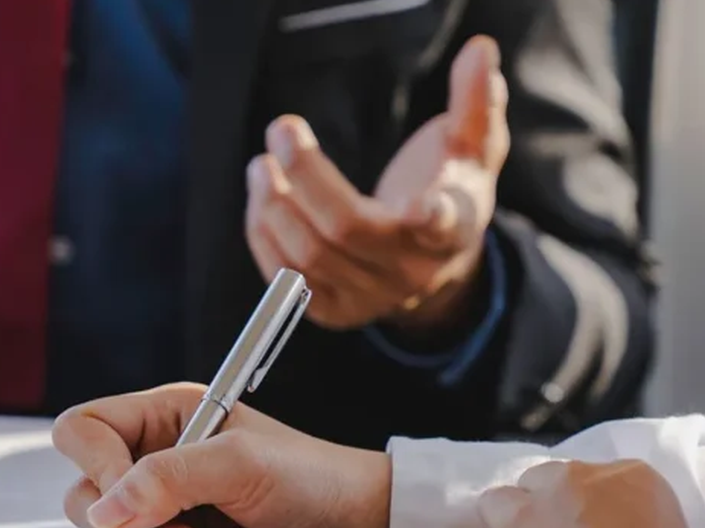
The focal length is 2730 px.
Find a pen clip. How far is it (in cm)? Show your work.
Position in the image: (282, 340)
Edge pixels: (248, 391), (309, 289)
Size in pixels = √((309 − 248)² + (391 − 289)²) = 119 px
Physical size ≈ 4.4 cm
Depth = focal length × physical size ÷ size in pixels = 2730 × 4.4 ÷ 119 = 100.9 cm
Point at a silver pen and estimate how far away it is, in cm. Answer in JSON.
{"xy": [227, 393], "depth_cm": 98.9}
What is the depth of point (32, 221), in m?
1.492
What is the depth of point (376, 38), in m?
1.466
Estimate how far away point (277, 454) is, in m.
0.963
